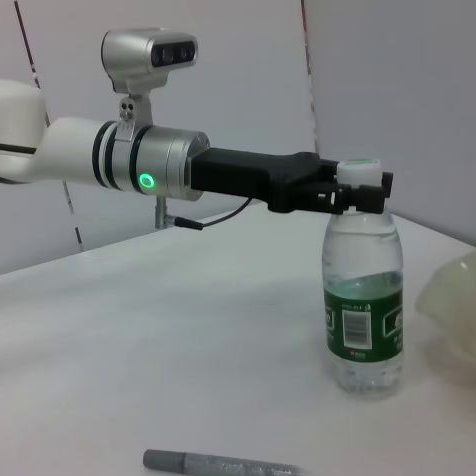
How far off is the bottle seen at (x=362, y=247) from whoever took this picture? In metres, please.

Approx. 0.443 metres

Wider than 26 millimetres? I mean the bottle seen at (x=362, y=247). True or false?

True

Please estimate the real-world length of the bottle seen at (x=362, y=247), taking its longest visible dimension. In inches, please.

Approx. 5.6 inches

